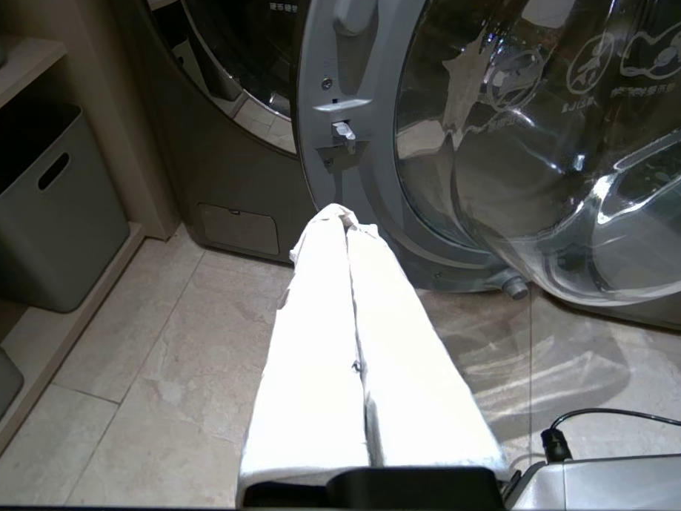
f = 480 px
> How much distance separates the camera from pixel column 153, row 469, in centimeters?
77.6 cm.
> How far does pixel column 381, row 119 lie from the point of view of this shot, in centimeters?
I'd say 37.6 cm.
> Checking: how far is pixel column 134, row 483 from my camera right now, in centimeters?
It's 76.1 cm away.
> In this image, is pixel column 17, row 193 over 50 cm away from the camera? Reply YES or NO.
YES.
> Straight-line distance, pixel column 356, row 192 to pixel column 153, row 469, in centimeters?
About 62.9 cm apart.
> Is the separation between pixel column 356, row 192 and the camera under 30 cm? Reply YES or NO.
NO.
